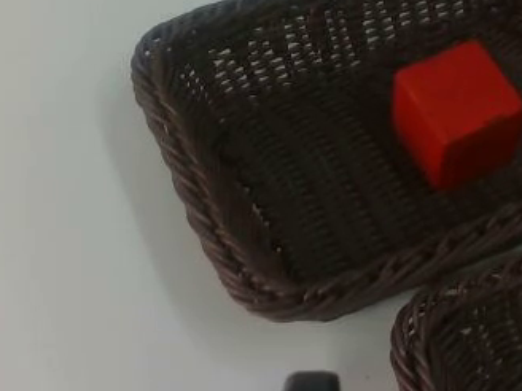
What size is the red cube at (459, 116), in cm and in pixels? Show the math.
Real span ≈ 6.8 cm
Edges: (430, 58), (487, 172)
Span in the image = √((487 − 430)² + (172 − 58)²) = 127 px
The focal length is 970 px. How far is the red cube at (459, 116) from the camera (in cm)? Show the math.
Distance = focal length × real span ÷ span in the image = 970 × 6.8 ÷ 127 = 51.9 cm
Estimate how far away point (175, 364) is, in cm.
47.9
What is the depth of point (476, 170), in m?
0.51
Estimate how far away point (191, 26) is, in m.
0.52
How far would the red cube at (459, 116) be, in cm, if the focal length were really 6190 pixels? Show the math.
Distance = focal length × real span ÷ span in the image = 6190 × 6.8 ÷ 127 = 331.4 cm
